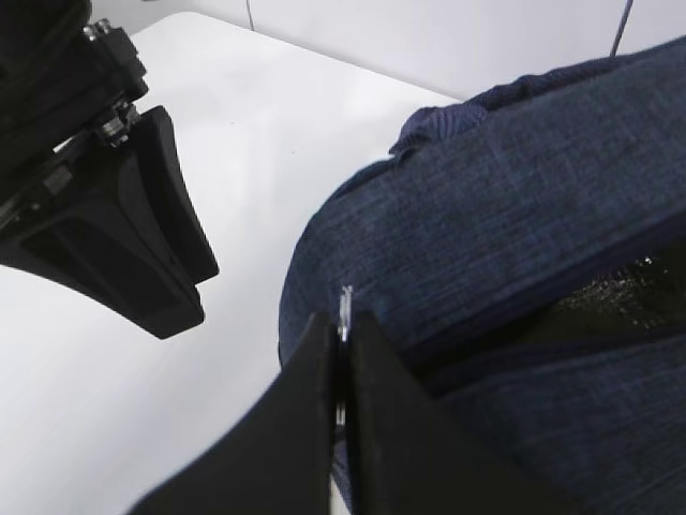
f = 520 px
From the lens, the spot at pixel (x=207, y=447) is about 12.1 inches away.
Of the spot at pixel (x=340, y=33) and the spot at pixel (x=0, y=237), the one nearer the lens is the spot at pixel (x=0, y=237).
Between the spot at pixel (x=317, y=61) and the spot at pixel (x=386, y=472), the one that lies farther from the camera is the spot at pixel (x=317, y=61).
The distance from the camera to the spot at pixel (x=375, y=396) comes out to 3.3 inches.
